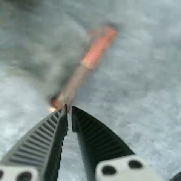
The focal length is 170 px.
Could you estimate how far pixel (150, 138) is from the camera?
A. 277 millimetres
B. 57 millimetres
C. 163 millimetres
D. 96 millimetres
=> C.
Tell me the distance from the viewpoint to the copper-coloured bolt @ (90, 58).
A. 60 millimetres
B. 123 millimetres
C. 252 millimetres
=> B.
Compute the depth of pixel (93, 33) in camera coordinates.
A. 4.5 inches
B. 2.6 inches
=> A.
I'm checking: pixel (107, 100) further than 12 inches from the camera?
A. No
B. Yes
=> A.
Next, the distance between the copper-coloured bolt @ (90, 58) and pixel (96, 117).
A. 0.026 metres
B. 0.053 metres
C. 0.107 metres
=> B.
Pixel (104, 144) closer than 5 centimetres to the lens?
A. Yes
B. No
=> B.
